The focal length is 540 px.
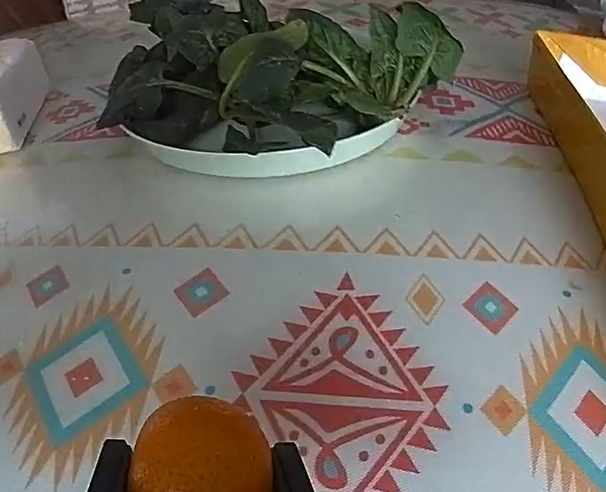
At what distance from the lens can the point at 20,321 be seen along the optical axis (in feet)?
0.66

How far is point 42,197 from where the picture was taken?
0.27m

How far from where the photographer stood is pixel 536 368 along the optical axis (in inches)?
6.99

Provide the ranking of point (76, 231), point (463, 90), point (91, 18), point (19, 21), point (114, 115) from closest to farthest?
point (76, 231)
point (114, 115)
point (463, 90)
point (91, 18)
point (19, 21)

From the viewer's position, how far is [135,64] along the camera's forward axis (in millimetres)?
321

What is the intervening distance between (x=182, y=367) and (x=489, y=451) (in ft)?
0.36

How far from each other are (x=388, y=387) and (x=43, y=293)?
149mm

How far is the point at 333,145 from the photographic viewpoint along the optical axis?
23.3 cm

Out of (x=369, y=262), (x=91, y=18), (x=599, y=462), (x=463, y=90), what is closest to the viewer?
(x=599, y=462)

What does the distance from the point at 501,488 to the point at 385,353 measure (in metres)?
0.06

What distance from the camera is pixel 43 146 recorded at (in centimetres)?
30.8

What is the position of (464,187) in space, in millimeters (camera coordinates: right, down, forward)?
(80, -30, 254)

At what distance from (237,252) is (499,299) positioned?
110 mm

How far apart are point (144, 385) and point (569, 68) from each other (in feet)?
1.04

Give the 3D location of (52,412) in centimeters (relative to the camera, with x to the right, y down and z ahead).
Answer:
(-8.8, 5.9, 16.9)

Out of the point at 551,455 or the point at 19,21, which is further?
the point at 19,21

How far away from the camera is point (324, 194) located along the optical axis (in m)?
0.25

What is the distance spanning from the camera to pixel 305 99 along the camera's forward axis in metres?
0.23

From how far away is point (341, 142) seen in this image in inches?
9.59

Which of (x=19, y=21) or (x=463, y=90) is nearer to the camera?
(x=463, y=90)

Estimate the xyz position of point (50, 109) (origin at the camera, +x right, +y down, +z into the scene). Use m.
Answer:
(-0.176, -0.104, 0.348)

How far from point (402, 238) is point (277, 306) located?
65 millimetres

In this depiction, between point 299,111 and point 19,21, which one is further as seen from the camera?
point 19,21
